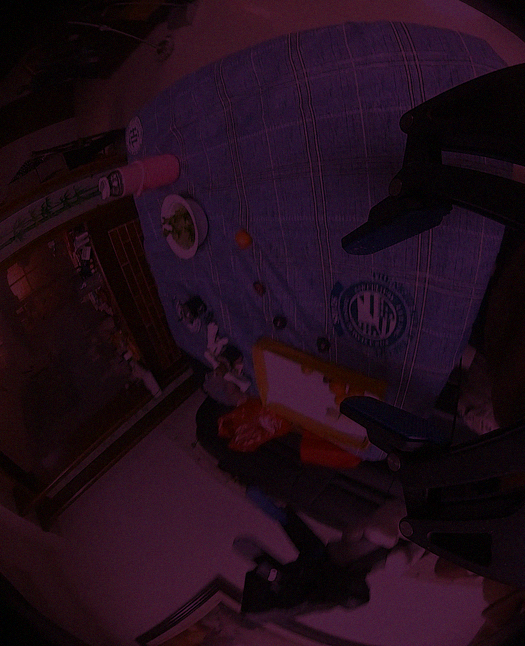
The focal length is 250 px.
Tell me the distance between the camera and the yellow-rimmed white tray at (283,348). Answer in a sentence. I'd say 54.7 centimeters.
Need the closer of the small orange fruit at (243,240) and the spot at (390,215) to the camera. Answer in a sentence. The spot at (390,215) sits closer.
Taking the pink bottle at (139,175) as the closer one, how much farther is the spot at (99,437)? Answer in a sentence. The gap is 82.8 centimeters.
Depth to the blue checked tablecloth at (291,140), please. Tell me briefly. Approximately 29.1 centimeters.
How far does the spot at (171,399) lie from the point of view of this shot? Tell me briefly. Roughly 178.3 centimeters from the viewpoint.
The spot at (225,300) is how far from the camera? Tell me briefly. Close to 60.2 centimeters.
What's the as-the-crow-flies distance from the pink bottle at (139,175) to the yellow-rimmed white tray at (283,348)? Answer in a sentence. It comes to 49.3 centimeters.
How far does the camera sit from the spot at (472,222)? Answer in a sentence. It's 21.0 centimeters away.
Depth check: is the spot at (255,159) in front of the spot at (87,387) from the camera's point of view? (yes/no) yes
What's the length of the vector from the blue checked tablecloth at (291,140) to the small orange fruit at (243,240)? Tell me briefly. About 20.2 centimeters.
